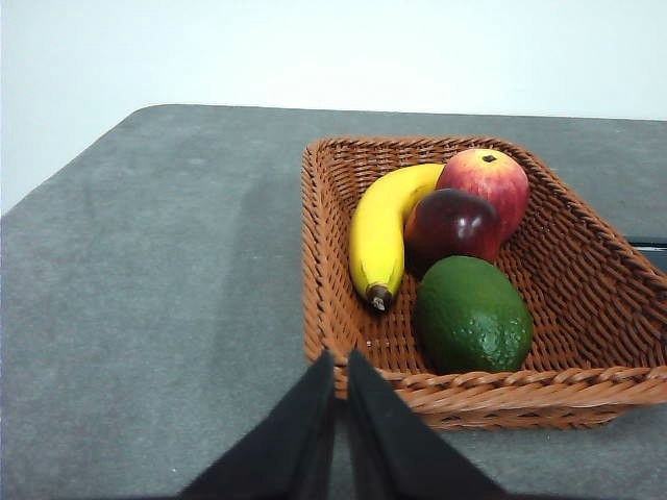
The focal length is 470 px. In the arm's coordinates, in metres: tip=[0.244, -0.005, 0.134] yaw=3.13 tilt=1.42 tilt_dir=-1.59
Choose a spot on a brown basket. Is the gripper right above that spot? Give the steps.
Brown basket: pixel (344, 311)
Going straight down, the gripper lands: below the picture
Error right in the picture ≈ 0.003 m
Error up in the picture ≈ 0.120 m
Picture right, in the arm's axes = (cos(yaw), sin(yaw)) = (cos(3.13), sin(3.13)) = (-1.000, 0.012)
Picture up, in the arm's axes = (-sin(yaw), cos(yaw)) = (-0.012, -1.000)
Move = error right × picture right + error up × picture up = 0.003 × (-1.000, 0.012) + 0.120 × (-0.012, -1.000) = (-0.004, -0.120) m
Goal = tip + move = (0.244, -0.005) + (-0.004, -0.120) = (0.240, -0.125) m
Length of the move = √((-0.004)² + (-0.120)²) = 0.120 m
Lined up (within 0.02 m)? 0.120 ≥ 0.02, so no
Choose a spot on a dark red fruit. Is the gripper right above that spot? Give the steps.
Dark red fruit: pixel (453, 224)
Going straight down, the gripper lands: below the picture
Error right in the picture ≈ 0.071 m
Error up in the picture ≈ 0.173 m
Picture right, in the arm's axes = (cos(yaw), sin(yaw)) = (cos(3.13), sin(3.13)) = (-1.000, 0.012)
Picture up, in the arm's axes = (-sin(yaw), cos(yaw)) = (-0.012, -1.000)
Move = error right × picture right + error up × picture up = 0.071 × (-1.000, 0.012) + 0.173 × (-0.012, -1.000) = (-0.073, -0.172) m
Goal = tip + move = (0.244, -0.005) + (-0.073, -0.172) = (0.171, -0.177) m
Length of the move = √((-0.073)² + (-0.172)²) = 0.187 m
Lined up (within 0.02 m)? 0.187 ≥ 0.02, so no
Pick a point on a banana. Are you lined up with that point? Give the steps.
Banana: pixel (379, 230)
Going straight down, the gripper lands: below the picture
Error right in the picture ≈ 0.027 m
Error up in the picture ≈ 0.186 m
Picture right, in the arm's axes = (cos(yaw), sin(yaw)) = (cos(3.13), sin(3.13)) = (-1.000, 0.012)
Picture up, in the arm's axes = (-sin(yaw), cos(yaw)) = (-0.012, -1.000)
Move = error right × picture right + error up × picture up = 0.027 × (-1.000, 0.012) + 0.186 × (-0.012, -1.000) = (-0.029, -0.186) m
Goal = tip + move = (0.244, -0.005) + (-0.029, -0.186) = (0.215, -0.191) m
Length of the move = √((-0.029)² + (-0.186)²) = 0.188 m
Lined up (within 0.02 m)? 0.188 ≥ 0.02, so no
